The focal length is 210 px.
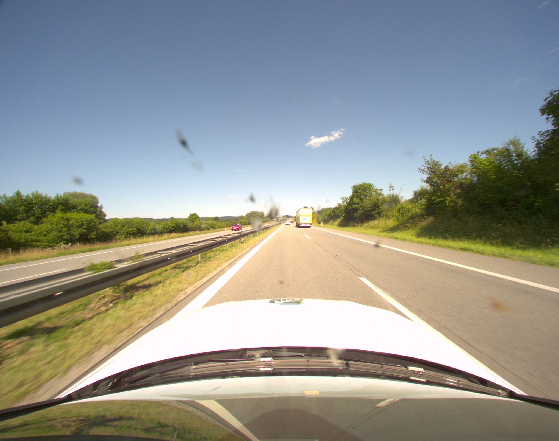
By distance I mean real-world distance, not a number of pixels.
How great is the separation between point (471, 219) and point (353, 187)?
23241 mm

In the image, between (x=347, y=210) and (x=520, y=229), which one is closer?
(x=520, y=229)

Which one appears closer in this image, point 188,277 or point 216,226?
point 188,277

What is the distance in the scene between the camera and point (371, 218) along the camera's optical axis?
3220 cm

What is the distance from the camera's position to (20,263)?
11402 millimetres

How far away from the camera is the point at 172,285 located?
4.98m

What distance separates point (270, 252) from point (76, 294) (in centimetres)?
733

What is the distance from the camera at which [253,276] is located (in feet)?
19.1

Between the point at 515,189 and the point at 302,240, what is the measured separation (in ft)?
40.7

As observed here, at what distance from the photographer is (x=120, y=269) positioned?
12.5 feet

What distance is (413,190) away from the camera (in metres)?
26.4

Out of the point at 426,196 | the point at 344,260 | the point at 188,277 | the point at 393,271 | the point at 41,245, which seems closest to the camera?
the point at 188,277

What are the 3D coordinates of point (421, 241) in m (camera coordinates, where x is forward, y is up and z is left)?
(13.52, -1.39, -8.95)

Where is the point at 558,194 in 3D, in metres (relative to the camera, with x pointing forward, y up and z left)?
(9.31, 1.07, -12.23)

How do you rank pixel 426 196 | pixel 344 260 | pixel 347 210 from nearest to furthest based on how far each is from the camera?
1. pixel 344 260
2. pixel 426 196
3. pixel 347 210

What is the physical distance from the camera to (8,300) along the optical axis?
7.51 ft

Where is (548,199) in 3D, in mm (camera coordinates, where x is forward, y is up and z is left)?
(9804, 939, -12443)

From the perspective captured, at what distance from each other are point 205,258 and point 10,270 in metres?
8.76

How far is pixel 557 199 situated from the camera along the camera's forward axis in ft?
32.9

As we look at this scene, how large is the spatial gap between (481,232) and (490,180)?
3.04 meters

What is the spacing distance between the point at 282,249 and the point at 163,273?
5.96 meters

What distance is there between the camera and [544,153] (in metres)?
9.80

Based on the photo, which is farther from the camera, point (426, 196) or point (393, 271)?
point (426, 196)
